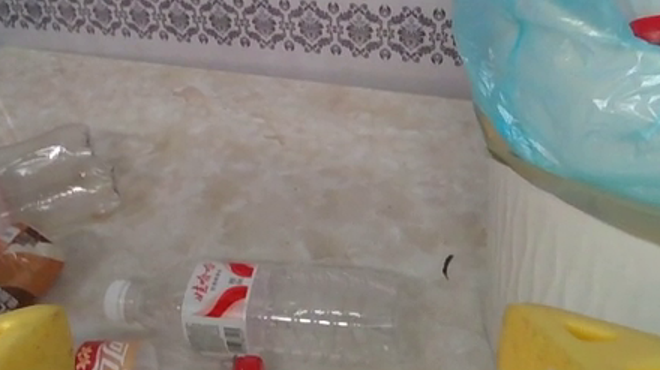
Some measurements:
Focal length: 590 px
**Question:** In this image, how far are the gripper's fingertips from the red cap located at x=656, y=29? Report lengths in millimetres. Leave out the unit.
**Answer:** 387

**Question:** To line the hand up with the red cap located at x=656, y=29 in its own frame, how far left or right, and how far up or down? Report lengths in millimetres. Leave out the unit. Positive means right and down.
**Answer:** [245, 45]

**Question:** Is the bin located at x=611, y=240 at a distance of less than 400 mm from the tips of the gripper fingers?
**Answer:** yes

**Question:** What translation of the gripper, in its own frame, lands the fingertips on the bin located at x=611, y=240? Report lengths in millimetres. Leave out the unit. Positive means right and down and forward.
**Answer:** [140, 85, 130]

